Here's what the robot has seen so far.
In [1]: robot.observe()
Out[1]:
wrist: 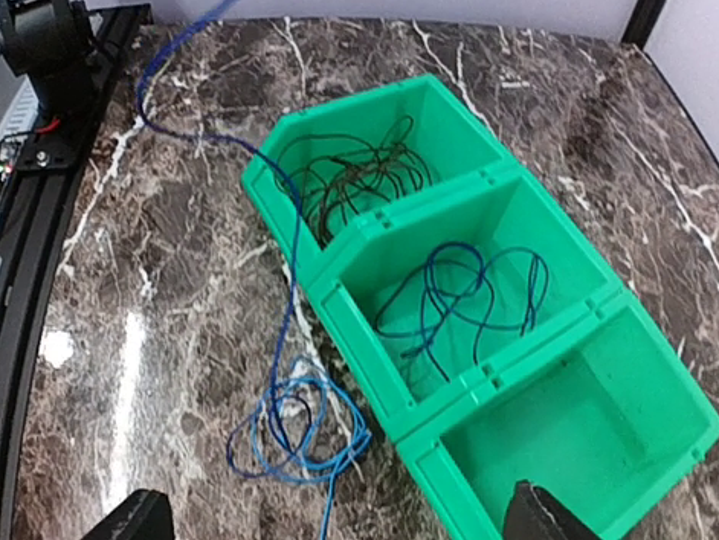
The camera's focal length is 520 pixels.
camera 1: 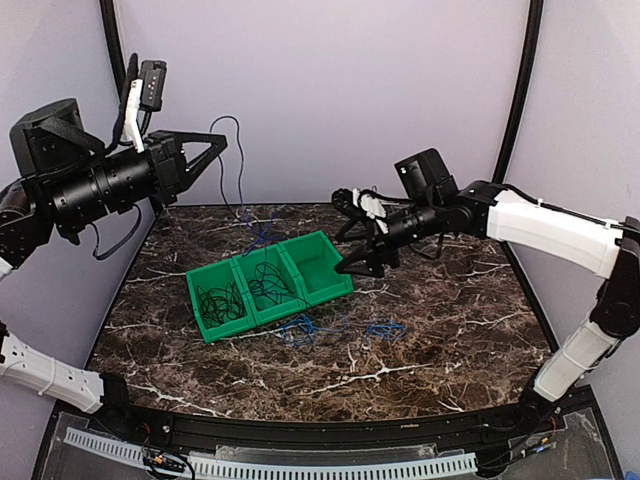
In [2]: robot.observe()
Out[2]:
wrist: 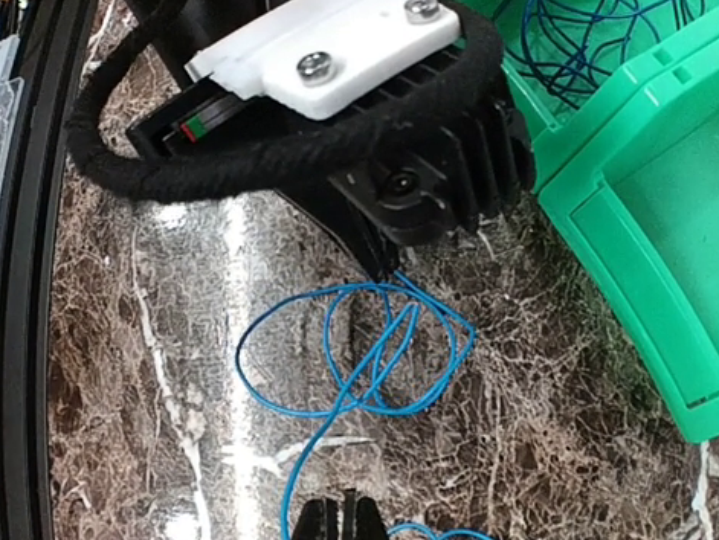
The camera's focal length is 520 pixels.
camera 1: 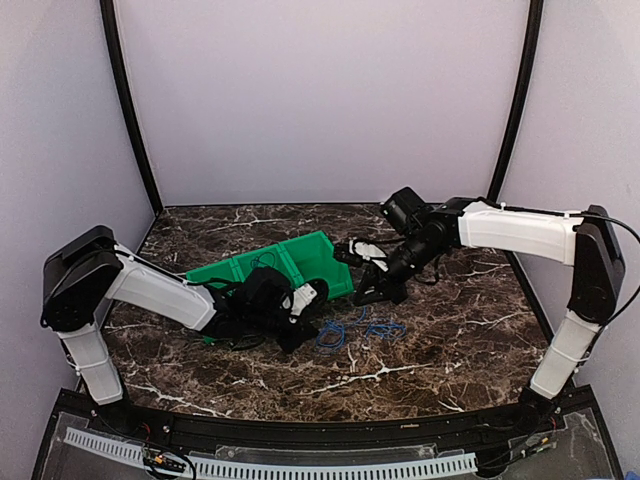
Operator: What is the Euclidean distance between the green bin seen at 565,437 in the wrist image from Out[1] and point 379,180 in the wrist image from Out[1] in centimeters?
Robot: 25.8
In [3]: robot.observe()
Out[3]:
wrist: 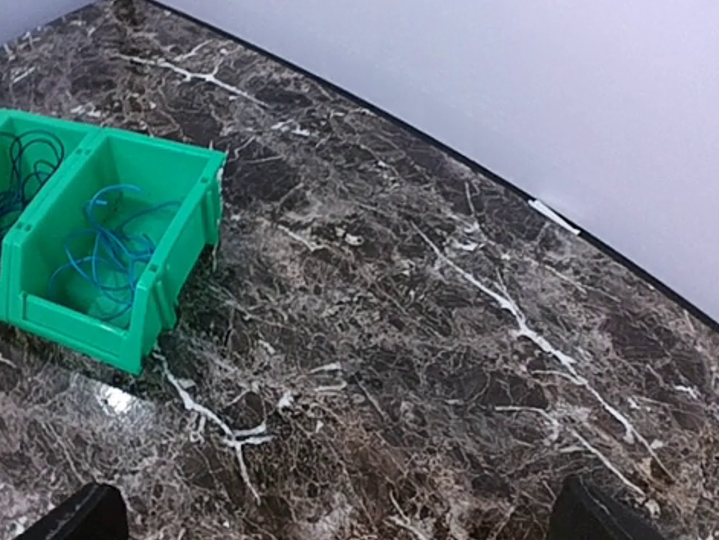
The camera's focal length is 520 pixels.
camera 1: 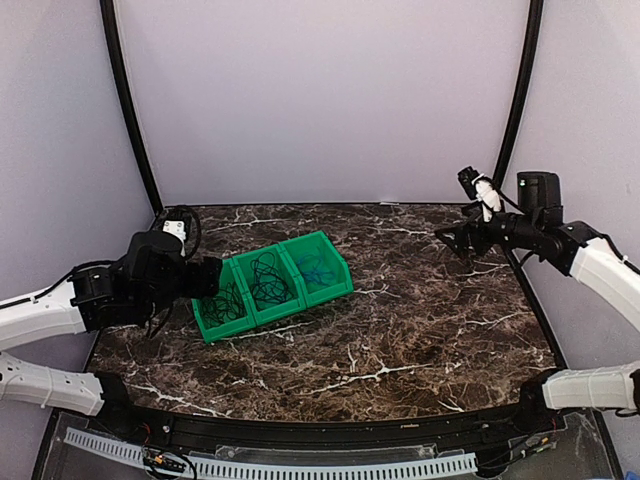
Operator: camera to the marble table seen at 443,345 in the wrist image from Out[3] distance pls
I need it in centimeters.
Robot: 41.5
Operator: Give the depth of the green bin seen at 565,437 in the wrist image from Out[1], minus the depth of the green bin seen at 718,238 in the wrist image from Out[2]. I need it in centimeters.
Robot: 13.6
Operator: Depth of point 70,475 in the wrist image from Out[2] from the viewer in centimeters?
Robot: 23.9
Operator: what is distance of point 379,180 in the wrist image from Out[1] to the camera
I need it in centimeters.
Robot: 44.7
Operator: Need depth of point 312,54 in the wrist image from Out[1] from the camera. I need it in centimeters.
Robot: 55.8
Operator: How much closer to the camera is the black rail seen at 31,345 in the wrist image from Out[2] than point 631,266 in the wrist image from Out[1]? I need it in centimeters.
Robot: 17.4
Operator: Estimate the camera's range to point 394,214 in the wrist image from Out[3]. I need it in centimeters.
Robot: 49.6
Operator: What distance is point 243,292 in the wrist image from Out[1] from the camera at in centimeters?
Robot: 39.0
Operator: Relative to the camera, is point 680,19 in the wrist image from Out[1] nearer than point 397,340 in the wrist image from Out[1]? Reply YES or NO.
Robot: NO
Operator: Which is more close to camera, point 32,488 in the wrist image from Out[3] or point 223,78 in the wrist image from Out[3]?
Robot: point 32,488 in the wrist image from Out[3]
